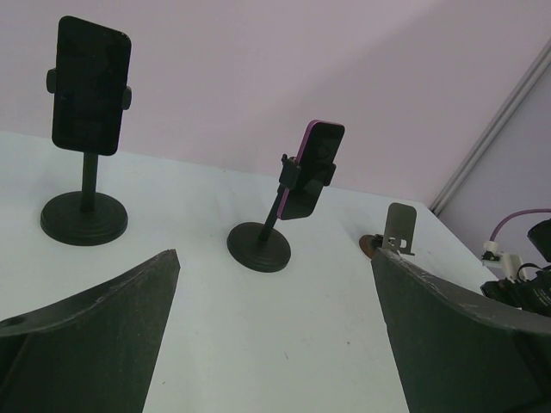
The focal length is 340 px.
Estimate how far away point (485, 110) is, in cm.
88.3
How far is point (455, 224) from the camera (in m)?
1.002
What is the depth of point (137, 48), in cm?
57.8
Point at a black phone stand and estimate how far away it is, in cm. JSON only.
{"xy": [84, 218], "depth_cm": 47.3}
